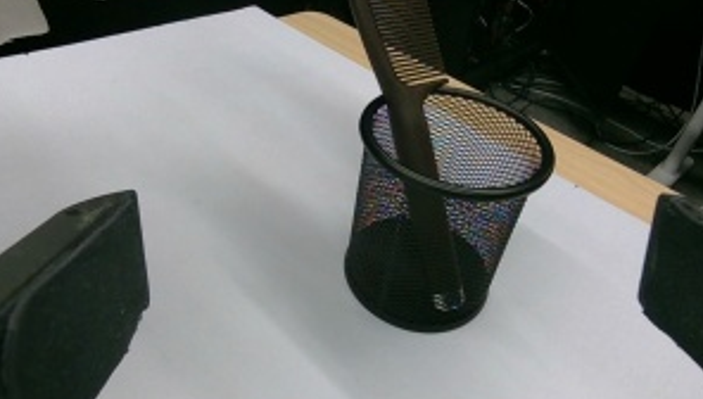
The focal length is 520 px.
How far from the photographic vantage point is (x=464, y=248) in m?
0.23

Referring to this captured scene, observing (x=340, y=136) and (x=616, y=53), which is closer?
(x=340, y=136)

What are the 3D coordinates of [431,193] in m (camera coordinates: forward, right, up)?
(0.211, 0.032, 0.003)

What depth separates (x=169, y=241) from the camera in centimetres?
29.6

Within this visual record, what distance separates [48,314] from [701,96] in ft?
6.36

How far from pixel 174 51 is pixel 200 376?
0.34m

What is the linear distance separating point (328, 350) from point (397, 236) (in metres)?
0.07

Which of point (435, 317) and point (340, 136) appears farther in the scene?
point (340, 136)

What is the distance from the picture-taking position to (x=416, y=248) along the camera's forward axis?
9.27 inches

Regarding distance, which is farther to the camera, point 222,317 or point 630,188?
point 630,188

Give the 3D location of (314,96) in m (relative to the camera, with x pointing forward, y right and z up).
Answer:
(0.441, -0.032, 0.089)

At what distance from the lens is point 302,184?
0.35m

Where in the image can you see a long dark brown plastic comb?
[412,96]

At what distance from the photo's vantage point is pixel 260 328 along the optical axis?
0.26 meters

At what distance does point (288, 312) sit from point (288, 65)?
0.918 ft

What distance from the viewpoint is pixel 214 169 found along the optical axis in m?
0.35

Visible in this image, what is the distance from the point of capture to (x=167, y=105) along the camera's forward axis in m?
0.40

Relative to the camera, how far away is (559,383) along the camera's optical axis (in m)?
0.26
